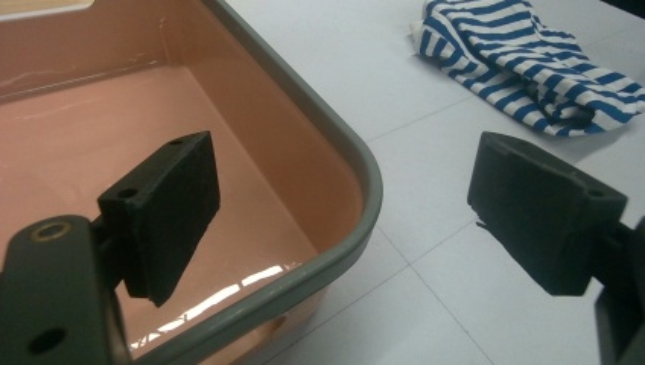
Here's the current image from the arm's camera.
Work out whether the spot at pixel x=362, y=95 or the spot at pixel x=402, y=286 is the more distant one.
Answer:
The spot at pixel x=362, y=95
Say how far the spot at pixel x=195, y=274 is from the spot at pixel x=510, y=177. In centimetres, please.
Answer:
16.0 centimetres
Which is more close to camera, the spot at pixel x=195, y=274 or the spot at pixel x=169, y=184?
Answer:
The spot at pixel x=169, y=184
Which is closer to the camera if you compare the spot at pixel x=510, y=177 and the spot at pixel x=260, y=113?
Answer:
The spot at pixel x=510, y=177
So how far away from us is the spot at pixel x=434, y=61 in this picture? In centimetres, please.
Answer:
33.8 centimetres
